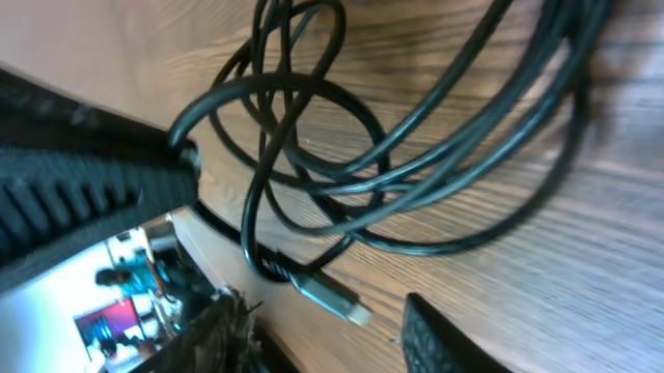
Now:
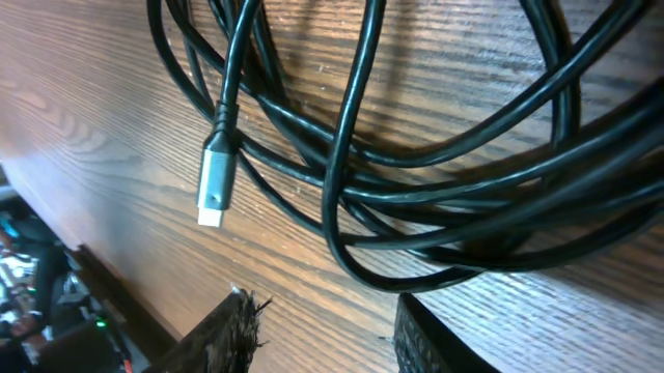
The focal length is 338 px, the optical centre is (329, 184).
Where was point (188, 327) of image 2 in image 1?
[310, 360]
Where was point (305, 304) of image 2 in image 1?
hidden
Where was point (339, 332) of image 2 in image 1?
hidden
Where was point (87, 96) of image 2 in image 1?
[245, 177]
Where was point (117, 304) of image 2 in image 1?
[255, 337]
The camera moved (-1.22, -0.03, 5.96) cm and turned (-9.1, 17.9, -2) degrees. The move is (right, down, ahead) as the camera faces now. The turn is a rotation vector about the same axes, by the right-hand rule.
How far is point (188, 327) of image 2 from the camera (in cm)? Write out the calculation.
Match in image 1: (310, 360)
Lens distortion: small
Without the rotation = (310, 360) rotated by (9.1, -17.9, 2) degrees = (198, 303)
Disparity in y = 303 − 327 = -24 px
Pixels from centre = 303 − 184 = 119 px
Depth = (focal length × move down − pixels from centre × move ahead) / disparity = (338 × (-0.03) − 119 × 5.96) / (-24) = (-10.14 − 709.24) / (-24) = -719.38 / (-24) = 30.0 cm
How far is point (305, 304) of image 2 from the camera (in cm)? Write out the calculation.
Match in image 1: hidden, so can't triangulate
Estimated depth ≈ 16.8 cm
